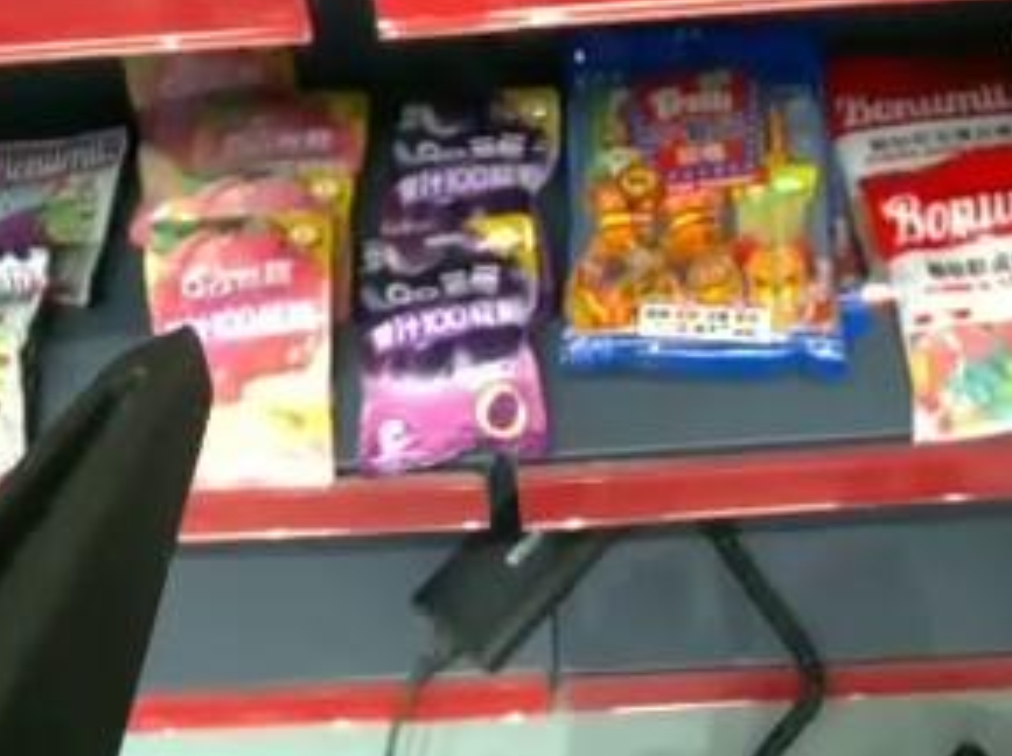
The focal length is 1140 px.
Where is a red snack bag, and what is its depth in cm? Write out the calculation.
Position in the image: (982, 215)
Endpoints: (969, 150), (1009, 427)
Size in pixels = sqrt((1009 - 969)^2 + (427 - 150)^2) = 280 px
True size ≈ 16.6 cm
Depth = focal length * true size / size in pixels = 1140 * 16.6 / 280 = 67.6 cm
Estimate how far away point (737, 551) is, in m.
1.035
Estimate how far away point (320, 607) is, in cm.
103.3
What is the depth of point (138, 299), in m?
0.716
